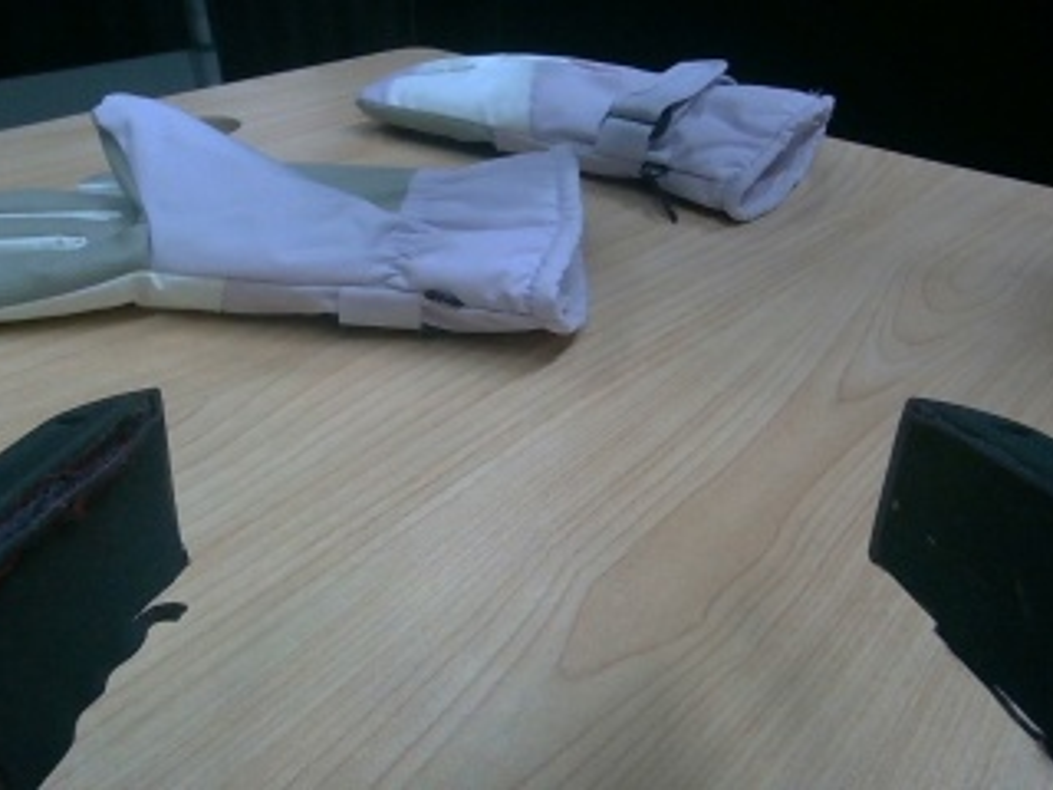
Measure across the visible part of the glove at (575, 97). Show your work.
Actual size ≈ 20.6 cm
Edges: (438, 59), (806, 161)
Apparent size = √((806 − 438)² + (161 − 59)²) = 382 px
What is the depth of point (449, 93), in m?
0.378
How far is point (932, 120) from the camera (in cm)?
42.2
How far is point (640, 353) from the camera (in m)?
0.234
